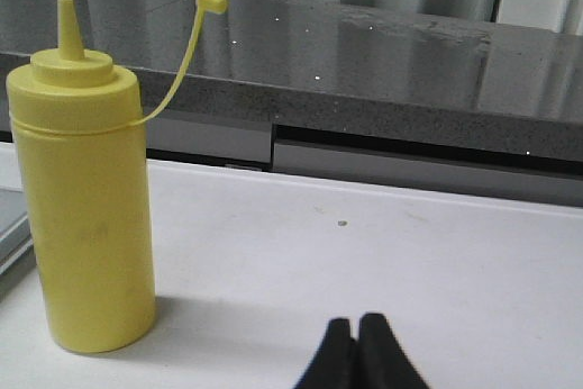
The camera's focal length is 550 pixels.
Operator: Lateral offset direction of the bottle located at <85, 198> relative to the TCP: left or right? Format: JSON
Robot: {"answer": "left"}
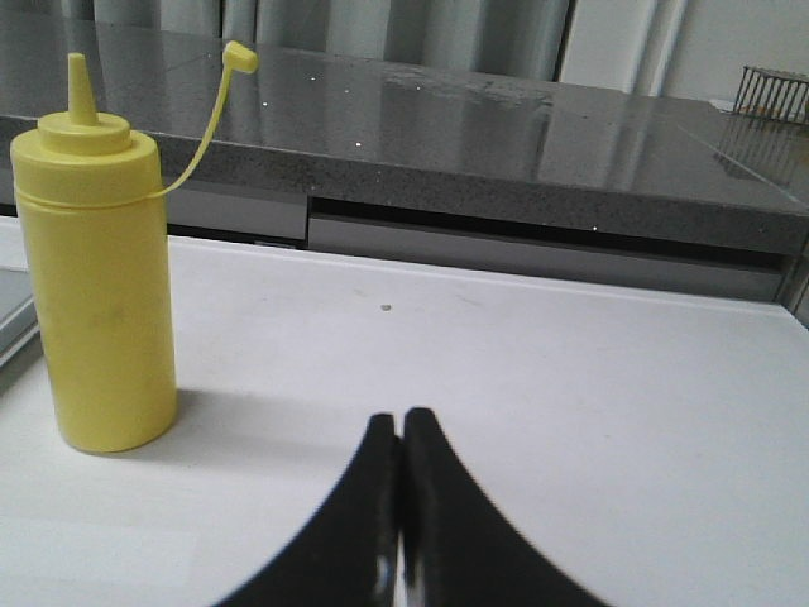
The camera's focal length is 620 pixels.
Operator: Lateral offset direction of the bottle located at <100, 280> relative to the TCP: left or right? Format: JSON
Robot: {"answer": "left"}
